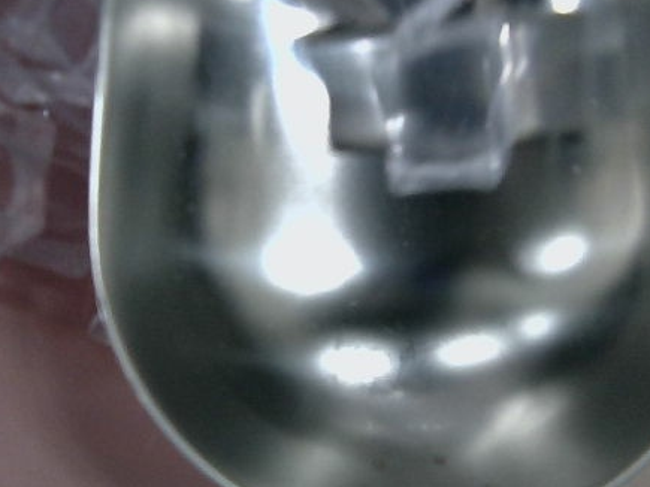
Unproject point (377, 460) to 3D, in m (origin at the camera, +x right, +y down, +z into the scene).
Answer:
(0.008, 0.033, 0.105)

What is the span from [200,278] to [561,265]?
0.06 m

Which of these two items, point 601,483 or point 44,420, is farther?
point 44,420

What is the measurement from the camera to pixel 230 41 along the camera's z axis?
0.380ft

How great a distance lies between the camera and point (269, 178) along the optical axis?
11.7 cm

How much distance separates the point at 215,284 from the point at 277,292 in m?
0.01

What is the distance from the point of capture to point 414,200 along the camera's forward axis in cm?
11.8

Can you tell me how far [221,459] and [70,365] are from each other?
46 mm

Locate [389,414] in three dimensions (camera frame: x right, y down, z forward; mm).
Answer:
(10, 27, 109)

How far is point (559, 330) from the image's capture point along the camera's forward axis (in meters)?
0.11

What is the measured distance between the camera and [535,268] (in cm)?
11.3

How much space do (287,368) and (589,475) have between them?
0.160 ft

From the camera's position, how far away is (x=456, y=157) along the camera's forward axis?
4.63 inches

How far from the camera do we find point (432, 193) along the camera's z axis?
4.65 inches

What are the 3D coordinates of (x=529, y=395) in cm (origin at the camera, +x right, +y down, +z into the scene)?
(3.3, 2.4, 10.8)

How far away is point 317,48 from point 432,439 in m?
0.07

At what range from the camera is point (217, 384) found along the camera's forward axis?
4.20 inches

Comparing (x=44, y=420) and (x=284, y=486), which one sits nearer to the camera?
(x=284, y=486)

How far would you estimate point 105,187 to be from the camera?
0.345ft

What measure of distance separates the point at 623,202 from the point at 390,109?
41mm
